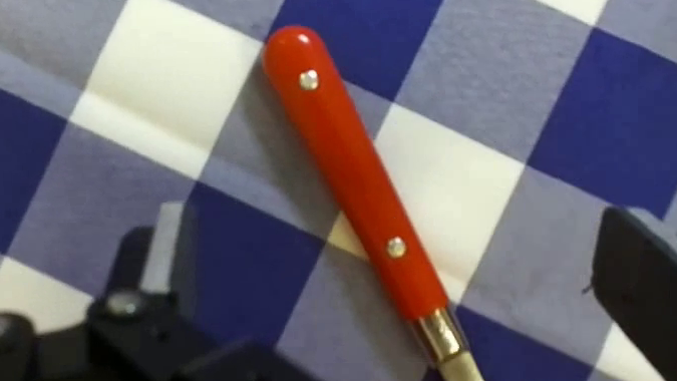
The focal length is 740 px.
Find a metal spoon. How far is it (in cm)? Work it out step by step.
Location: (359, 181)
Endpoints: (352, 231), (403, 205)
Size in the image = √((403 − 352)² + (231 − 205)²) = 57 px
Actual size ≈ 1.5 cm
Distance = focal length × actual size ÷ size in the image = 740 × 1.5 ÷ 57 = 19.5 cm
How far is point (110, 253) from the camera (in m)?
0.21
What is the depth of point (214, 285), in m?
0.21
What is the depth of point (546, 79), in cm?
20.5
